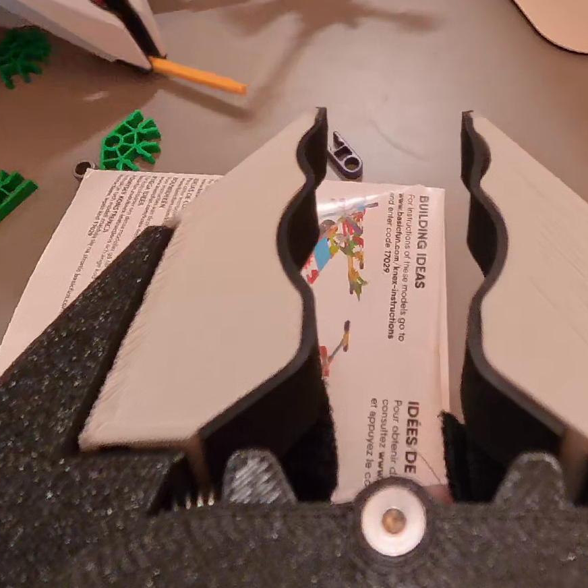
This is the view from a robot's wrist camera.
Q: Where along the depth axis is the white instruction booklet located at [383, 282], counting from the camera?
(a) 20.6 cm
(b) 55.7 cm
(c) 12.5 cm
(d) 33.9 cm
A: a
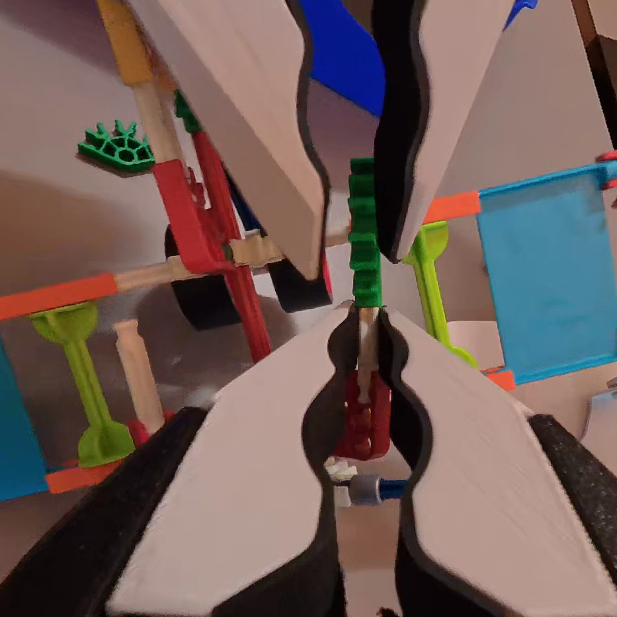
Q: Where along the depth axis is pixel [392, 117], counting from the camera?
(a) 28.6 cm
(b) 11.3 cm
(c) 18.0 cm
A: b
